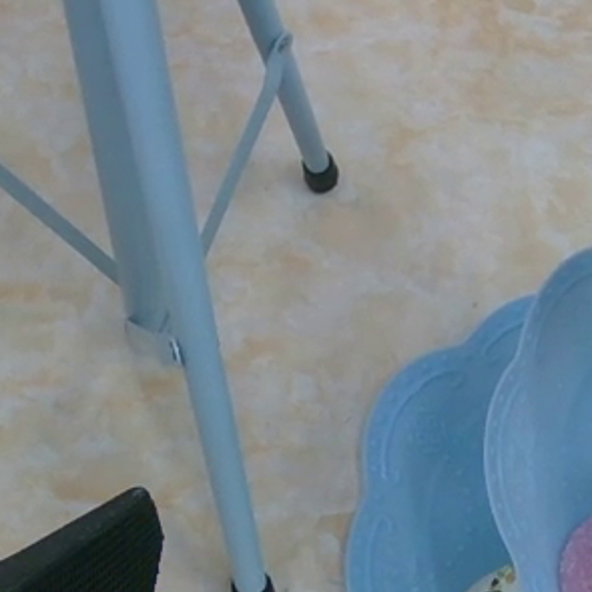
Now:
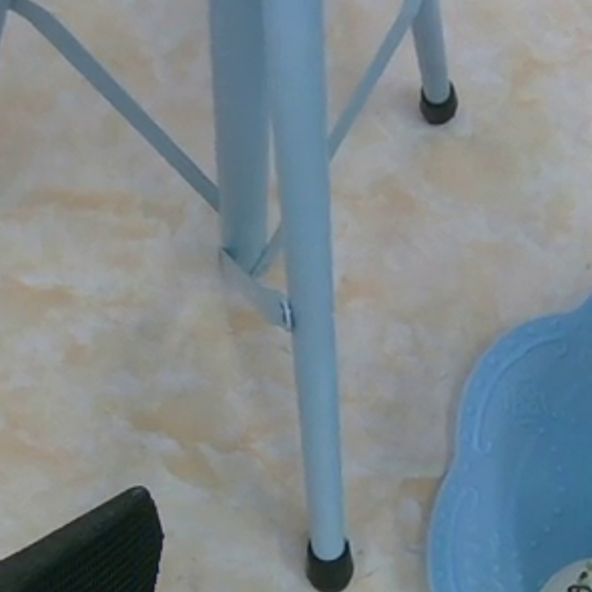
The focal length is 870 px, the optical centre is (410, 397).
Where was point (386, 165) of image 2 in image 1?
[278, 233]
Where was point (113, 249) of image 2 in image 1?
[24, 333]
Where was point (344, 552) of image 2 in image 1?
[266, 588]
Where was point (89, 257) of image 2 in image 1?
[2, 343]
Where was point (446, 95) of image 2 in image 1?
[325, 164]
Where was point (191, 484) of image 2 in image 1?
hidden
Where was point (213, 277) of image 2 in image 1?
[123, 349]
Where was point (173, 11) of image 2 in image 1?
[67, 114]
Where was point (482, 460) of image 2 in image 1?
[392, 490]
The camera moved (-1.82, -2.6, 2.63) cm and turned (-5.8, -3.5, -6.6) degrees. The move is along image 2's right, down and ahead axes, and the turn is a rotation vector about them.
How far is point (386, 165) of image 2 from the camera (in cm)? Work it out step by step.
In image 1: (278, 233)
Lens distortion: small
Without the rotation = (278, 233) rotated by (5.8, 3.5, 6.6) degrees = (354, 130)
Shift in y = 130 − 165 = -35 px
Pixels from centre = 130 − 397 = -267 px
Depth = (focal length × move down − pixels from centre × move ahead) ÷ shift = (870 × (-2.6) − (-267) × 2.63) ÷ (-35) = (-2262 − (-702.21)) ÷ (-35) = -1559.79 ÷ (-35) = 44.6 cm
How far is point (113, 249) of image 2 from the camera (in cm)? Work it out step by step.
In image 1: (24, 333)
Lens distortion: small
Without the rotation = (24, 333) rotated by (5.8, 3.5, 6.6) degrees = (95, 206)
Shift in y = 206 − 249 = -43 px
Pixels from centre = 206 − 397 = -191 px
Depth = (focal length × move down − pixels from centre × move ahead) ÷ shift = (870 × (-2.6) − (-191) × 2.63) ÷ (-43) = (-2262 − (-502.33)) ÷ (-43) = -1759.67 ÷ (-43) = 40.9 cm
